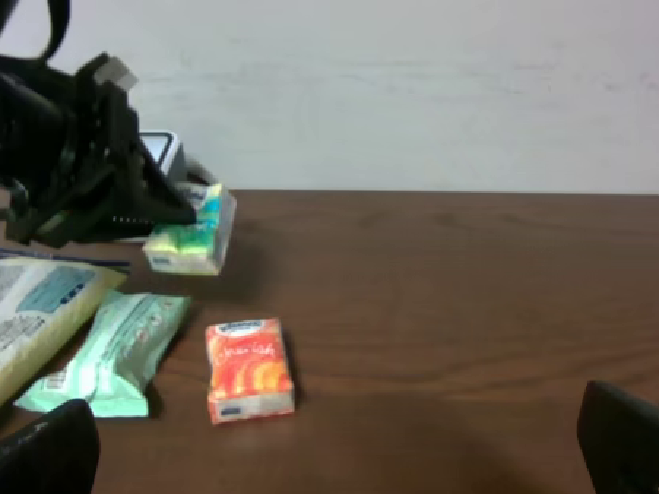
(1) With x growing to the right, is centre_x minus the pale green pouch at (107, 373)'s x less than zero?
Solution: no
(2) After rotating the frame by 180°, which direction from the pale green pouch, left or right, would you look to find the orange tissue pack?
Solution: left
